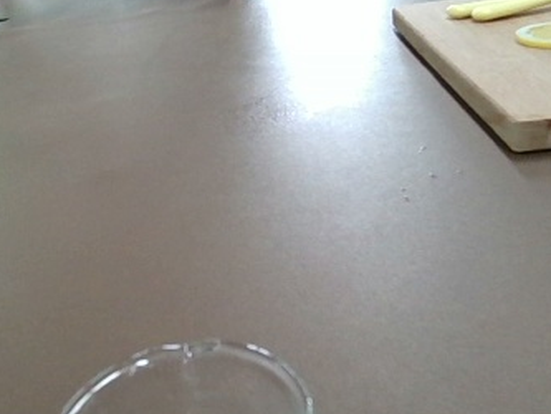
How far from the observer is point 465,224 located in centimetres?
28.8

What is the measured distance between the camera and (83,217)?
337 millimetres

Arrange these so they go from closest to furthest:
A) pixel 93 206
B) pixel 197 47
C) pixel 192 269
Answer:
1. pixel 192 269
2. pixel 93 206
3. pixel 197 47

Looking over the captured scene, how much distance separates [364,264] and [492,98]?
0.514 feet

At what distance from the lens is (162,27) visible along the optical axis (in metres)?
0.795

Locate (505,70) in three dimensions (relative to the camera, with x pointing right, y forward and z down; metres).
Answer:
(0.139, 0.410, -0.083)

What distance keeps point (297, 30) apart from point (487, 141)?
0.360m

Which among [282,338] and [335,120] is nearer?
[282,338]

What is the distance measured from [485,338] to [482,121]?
7.87 inches

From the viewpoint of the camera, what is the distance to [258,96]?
49.0 centimetres

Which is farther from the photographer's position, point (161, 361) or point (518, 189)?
point (518, 189)

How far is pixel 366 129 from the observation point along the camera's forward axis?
40.2 centimetres

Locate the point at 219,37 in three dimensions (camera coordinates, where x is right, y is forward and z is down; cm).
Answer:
(-6.3, 69.9, -18.4)

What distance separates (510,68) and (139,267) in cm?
26.5

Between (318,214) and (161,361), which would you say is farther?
(318,214)

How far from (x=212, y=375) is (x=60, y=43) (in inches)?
28.61

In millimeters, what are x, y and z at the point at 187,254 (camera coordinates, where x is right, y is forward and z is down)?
(-40, 290, 22)

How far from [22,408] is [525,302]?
0.179 m

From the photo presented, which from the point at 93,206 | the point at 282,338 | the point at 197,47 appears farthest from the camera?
the point at 197,47

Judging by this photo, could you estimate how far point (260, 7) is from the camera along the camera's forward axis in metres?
0.828

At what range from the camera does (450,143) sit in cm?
36.8

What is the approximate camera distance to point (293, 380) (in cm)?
17.0

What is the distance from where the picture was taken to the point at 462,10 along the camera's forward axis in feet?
1.786
